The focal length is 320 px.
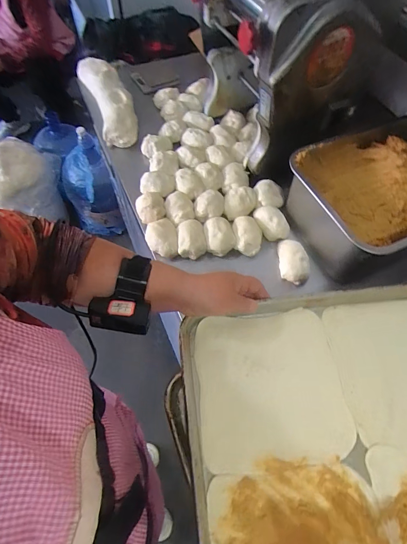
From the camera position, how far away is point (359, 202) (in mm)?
634

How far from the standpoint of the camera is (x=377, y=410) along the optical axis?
0.406m

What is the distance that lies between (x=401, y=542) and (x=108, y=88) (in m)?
1.034

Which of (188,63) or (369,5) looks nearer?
(369,5)

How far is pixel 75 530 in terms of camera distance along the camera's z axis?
22.1cm

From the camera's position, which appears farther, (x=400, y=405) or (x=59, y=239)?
(x=400, y=405)

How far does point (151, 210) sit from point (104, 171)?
70.2 cm

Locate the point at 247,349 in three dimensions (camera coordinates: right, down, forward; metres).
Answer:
(0.059, 0.104, 0.436)

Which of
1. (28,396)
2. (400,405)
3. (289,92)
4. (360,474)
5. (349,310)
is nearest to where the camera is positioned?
(28,396)

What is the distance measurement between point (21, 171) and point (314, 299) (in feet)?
4.029

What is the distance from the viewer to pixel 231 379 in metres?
0.421

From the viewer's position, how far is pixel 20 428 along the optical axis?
8.99 inches

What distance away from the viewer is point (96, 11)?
1.446 meters

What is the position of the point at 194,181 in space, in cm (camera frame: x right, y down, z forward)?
(-2.0, -20.4, 73.0)

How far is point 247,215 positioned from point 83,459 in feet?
1.810

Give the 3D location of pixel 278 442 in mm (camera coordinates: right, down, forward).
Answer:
(90, 203, 385)

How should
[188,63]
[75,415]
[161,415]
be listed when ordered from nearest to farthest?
[75,415] → [188,63] → [161,415]

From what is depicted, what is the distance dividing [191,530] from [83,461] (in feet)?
3.498

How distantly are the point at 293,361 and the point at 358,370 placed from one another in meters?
0.088

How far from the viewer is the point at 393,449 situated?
382 millimetres

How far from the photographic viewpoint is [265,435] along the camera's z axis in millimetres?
388

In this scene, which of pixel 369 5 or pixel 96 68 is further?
pixel 96 68

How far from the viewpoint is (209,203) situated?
2.246 ft
